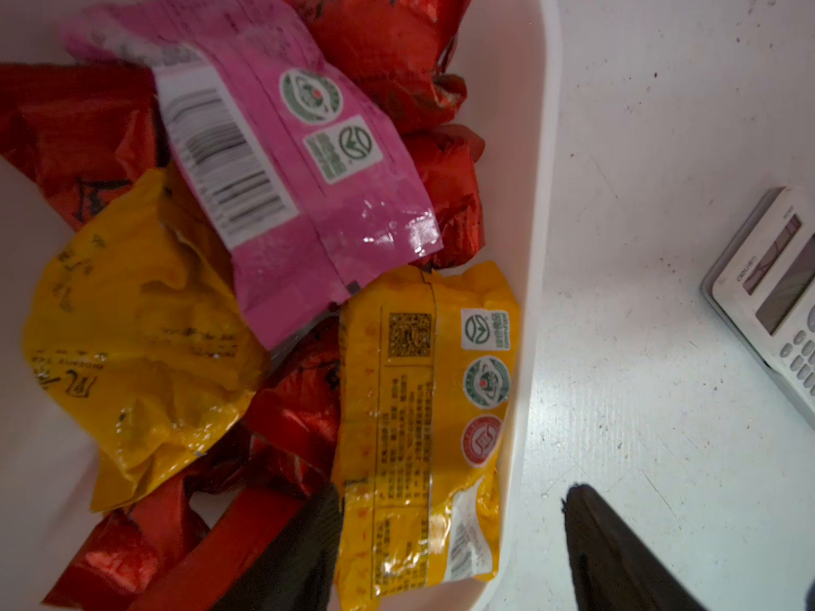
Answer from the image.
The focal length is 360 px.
(1) Suppose the red sachet near (66, 119) stays put and the gripper edges right from the camera's view. Does the gap between them shrink?
Solution: no
(2) To protect a centred gripper from the red sachet near (66, 119), on which side should a bumper pad go, right or left?
Solution: left
